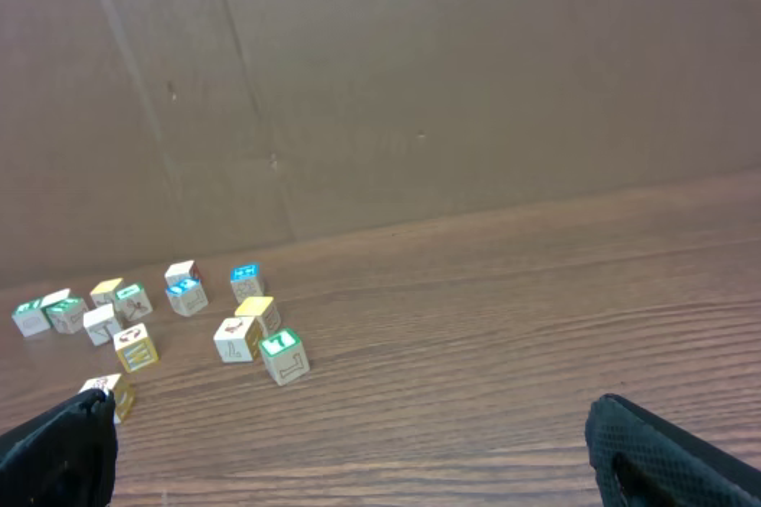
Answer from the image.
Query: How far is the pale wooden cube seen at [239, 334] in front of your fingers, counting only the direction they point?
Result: 272 millimeters
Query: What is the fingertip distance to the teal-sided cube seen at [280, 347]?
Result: 300 millimeters
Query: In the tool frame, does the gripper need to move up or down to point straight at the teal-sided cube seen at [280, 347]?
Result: down
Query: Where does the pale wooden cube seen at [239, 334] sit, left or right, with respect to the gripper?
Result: left
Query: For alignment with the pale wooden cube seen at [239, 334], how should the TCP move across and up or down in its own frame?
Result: left by 113 millimeters, then down by 173 millimeters
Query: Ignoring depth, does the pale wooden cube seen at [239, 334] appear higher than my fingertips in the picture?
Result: yes
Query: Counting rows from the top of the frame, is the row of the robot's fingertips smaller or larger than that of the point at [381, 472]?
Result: smaller
